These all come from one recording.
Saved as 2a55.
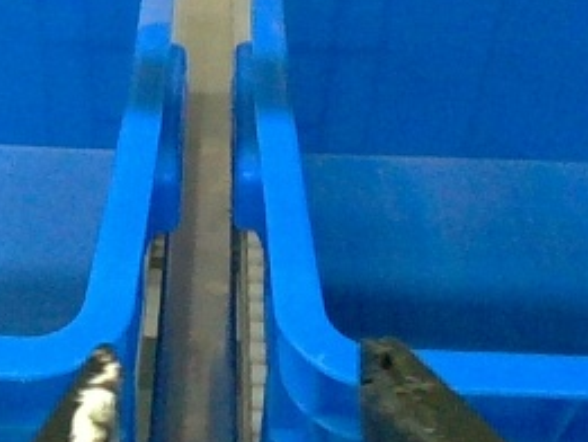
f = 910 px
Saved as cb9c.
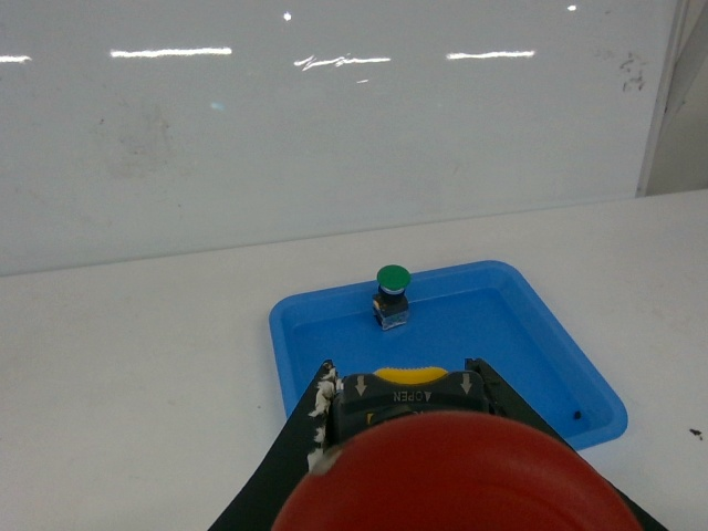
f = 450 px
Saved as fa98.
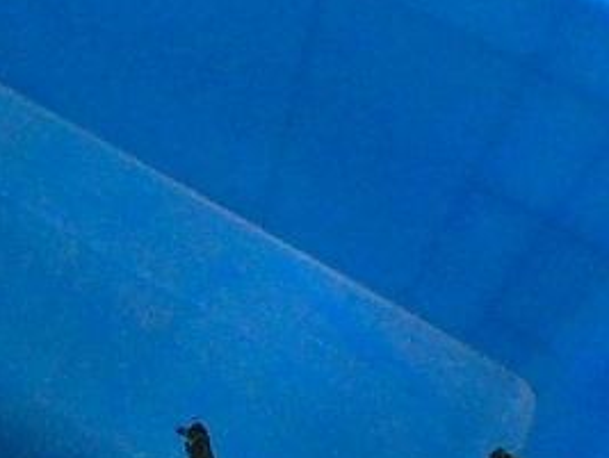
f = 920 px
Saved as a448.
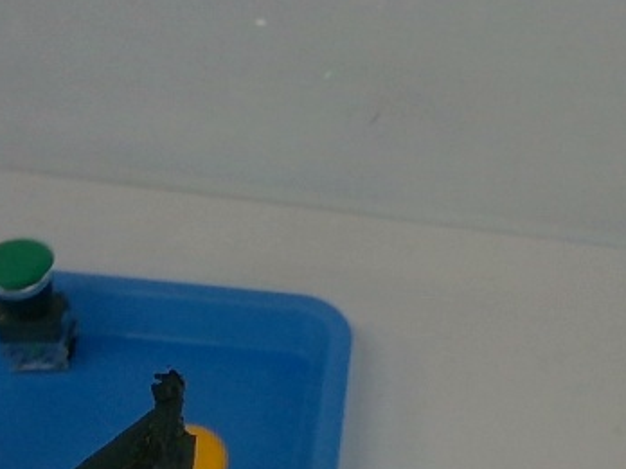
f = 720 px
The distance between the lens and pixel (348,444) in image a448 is 15.9in.
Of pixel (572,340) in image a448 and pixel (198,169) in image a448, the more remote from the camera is pixel (198,169) in image a448.
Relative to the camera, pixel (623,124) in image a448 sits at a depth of 21.4in.
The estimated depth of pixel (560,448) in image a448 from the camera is 15.9in.
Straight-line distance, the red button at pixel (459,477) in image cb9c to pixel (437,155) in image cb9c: 26.3in.
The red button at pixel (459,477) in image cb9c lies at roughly 2.4in from the camera.
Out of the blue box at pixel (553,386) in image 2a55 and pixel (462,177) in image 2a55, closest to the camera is the blue box at pixel (553,386) in image 2a55.
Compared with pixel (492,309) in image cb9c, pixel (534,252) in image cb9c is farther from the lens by 3.6in.
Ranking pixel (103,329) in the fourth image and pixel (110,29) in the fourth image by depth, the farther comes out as pixel (110,29) in the fourth image.
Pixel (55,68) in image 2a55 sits 20.9in from the camera.
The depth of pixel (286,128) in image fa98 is 12.4in.
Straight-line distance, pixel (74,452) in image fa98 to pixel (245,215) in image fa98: 4.5in.
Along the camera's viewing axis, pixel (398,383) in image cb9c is 3.6in out.
